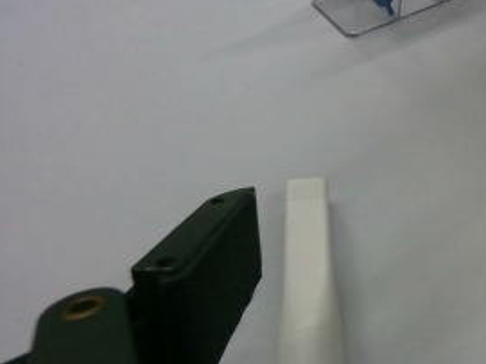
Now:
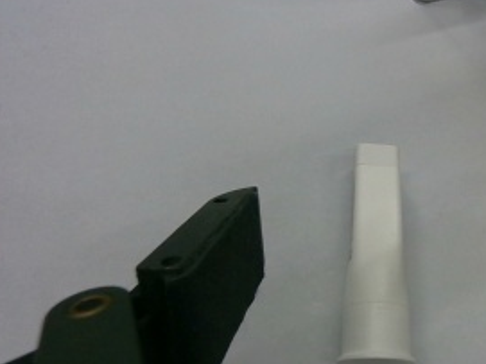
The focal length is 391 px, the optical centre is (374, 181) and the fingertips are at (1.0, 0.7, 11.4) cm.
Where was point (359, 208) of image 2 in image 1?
[287, 242]
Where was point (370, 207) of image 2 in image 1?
[297, 240]
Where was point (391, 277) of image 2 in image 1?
[320, 304]
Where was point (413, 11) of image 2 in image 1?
[344, 46]
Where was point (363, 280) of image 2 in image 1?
[292, 310]
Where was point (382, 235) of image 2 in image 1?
[310, 266]
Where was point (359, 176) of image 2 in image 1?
[288, 212]
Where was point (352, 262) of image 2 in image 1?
[284, 294]
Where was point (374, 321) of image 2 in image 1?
[303, 348]
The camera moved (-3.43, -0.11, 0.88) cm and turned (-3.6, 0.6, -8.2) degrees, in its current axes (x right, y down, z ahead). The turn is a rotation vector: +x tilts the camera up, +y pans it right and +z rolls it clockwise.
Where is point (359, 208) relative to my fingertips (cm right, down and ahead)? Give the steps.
Match in image 1: (287, 242)
Lens distortion: small
Corrected for the turn = (287, 242) rotated by (3.6, -0.6, 8.2) degrees = (277, 204)
Disparity in x = 277 - 359 = -82 px
Pixels from centre = 277 - 374 = -97 px
Depth = (focal length · move right - pixels from centre · move ahead) / disparity = (391 · (-3.43) - (-97) · 0.88) / (-82) = (-1341.13 - (-85.36)) / (-82) = -1255.77 / (-82) = 15.3 cm
Right of the camera = (x - centre x) · depth / focal length = (359 - 374) · 15.3 / 391 = -0.6 cm
Down from the camera = (y - centre y) · depth / focal length = (208 - 181) · 15.3 / 391 = 1.1 cm
Offset = (right, down, depth) - fingertips = (-0.6, 1.1, 15.3) - (1.0, 0.7, 11.4) = (-1.6, 0.4, 3.9) cm
Between the fingers? no
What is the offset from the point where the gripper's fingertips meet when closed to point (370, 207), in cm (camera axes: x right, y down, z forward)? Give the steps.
Match in image 1: (297, 240)
Lens distortion: small
Corrected for the turn = (297, 240) rotated by (3.6, -0.6, 8.2) degrees = (287, 203)
Disparity in x = 287 - 370 = -83 px
Pixels from centre = 287 - 374 = -87 px
Depth = (focal length · move right - pixels from centre · move ahead) / disparity = (391 · (-3.43) - (-87) · 0.88) / (-83) = (-1341.13 - (-76.56)) / (-83) = -1264.57 / (-83) = 15.2 cm
Right of the camera = (x - centre x) · depth / focal length = (370 - 374) · 15.2 / 391 = -0.2 cm
Down from the camera = (y - centre y) · depth / focal length = (207 - 181) · 15.2 / 391 = 1.0 cm
Offset = (right, down, depth) - fingertips = (-0.2, 1.0, 15.2) - (1.0, 0.7, 11.4) = (-1.2, 0.3, 3.8) cm
Between the fingers? no
